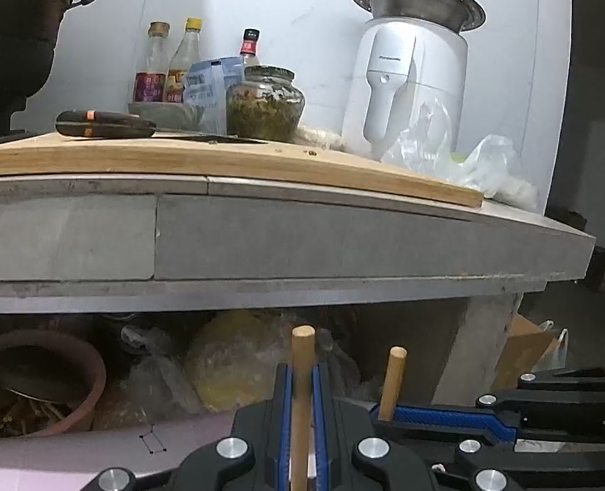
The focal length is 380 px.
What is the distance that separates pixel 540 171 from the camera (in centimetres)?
124.8

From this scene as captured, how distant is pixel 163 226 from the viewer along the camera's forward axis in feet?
0.78

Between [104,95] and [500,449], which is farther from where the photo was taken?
[104,95]

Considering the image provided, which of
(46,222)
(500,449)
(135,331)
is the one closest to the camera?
(500,449)

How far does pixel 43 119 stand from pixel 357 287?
2.368 ft

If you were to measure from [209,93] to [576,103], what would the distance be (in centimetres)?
499.0

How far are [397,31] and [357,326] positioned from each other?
557 millimetres

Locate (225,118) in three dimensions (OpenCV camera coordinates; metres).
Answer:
(-0.135, -0.226, 0.632)

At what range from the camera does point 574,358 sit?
75.52 inches

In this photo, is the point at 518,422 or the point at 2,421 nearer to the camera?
the point at 518,422

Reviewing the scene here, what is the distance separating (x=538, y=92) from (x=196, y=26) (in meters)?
1.18

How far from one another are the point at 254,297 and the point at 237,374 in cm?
21.1

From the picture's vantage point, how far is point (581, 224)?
3.78 m

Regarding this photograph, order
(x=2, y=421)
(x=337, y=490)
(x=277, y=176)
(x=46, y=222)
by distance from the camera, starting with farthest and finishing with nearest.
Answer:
(x=2, y=421), (x=277, y=176), (x=46, y=222), (x=337, y=490)

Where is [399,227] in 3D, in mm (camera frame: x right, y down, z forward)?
(80, -15, 310)

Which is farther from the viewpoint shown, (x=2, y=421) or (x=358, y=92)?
(x=358, y=92)

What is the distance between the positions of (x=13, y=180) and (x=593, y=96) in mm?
5372

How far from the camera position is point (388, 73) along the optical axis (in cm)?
59.4

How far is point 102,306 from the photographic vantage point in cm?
26.7

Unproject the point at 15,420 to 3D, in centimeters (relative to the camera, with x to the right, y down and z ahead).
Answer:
(-37.2, 21.4, 34.5)

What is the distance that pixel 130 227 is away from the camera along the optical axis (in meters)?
0.23

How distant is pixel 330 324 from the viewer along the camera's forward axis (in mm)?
733

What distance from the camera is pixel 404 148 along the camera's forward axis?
51.1 cm
